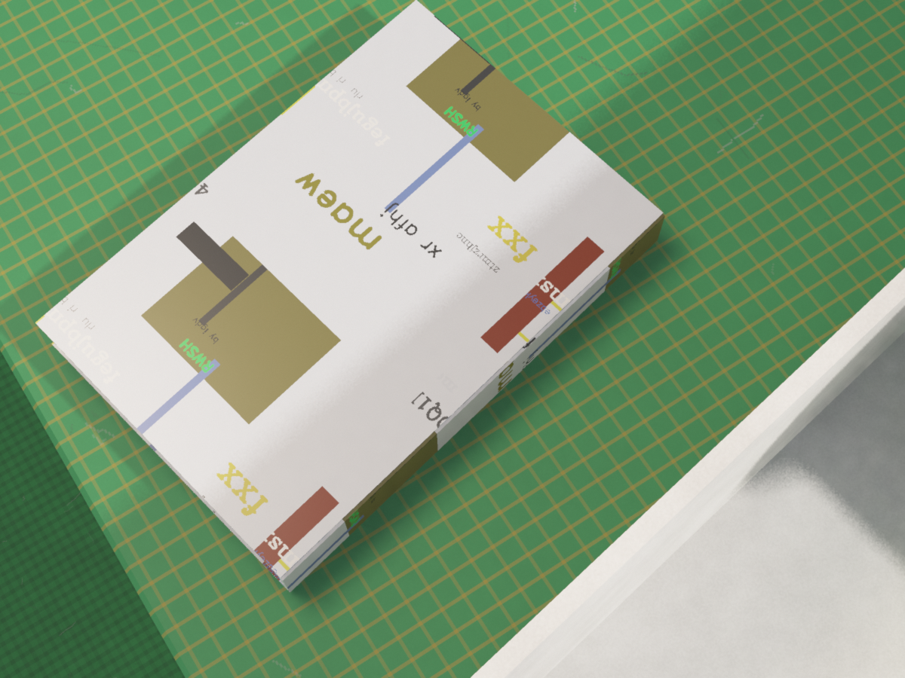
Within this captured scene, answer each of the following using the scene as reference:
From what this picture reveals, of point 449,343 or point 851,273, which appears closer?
point 449,343

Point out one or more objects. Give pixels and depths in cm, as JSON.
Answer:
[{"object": "book", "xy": [351, 288], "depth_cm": 48.6}]

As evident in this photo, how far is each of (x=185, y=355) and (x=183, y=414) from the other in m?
0.021

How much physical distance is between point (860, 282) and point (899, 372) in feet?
0.117

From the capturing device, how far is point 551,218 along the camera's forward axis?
0.494 m

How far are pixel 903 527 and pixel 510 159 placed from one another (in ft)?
0.594

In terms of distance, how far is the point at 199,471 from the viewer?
464 mm

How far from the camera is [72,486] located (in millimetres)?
1412

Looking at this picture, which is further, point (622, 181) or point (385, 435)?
point (622, 181)

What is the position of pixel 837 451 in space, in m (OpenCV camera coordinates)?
(0.129, 0.038, 0.484)

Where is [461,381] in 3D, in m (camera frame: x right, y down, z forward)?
(0.003, 0.014, 0.474)

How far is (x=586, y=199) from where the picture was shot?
1.630 feet

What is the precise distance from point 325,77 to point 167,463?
0.483 ft

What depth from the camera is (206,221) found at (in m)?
0.495

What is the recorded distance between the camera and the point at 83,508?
1404 millimetres

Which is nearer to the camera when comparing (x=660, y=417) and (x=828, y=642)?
(x=828, y=642)

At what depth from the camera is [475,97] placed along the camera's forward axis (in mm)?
511

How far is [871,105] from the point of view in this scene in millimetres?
533
